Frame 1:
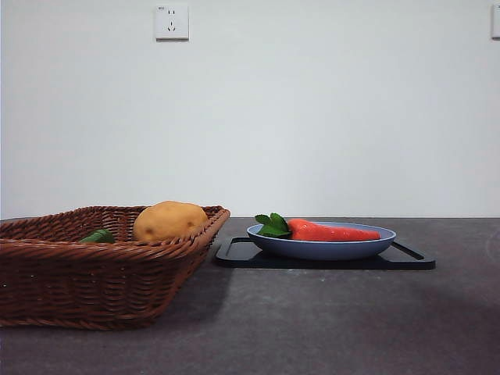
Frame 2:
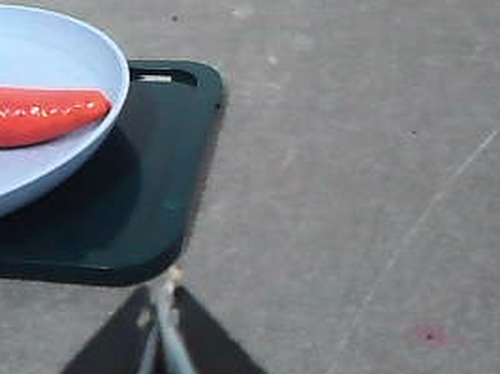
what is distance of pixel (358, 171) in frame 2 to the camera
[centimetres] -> I'd estimate 37.2 cm.
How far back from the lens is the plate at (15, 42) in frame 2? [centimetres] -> Depth: 43.1 cm.
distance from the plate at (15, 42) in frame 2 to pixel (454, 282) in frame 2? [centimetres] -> Just about 25.1 cm.
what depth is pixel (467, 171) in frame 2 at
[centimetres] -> The camera is 37.1 cm from pixel (467, 171) in frame 2.
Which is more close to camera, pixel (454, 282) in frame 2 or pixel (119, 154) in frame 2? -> Closer: pixel (454, 282) in frame 2
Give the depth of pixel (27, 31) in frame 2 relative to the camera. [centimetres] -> It's roughly 43.1 cm from the lens.
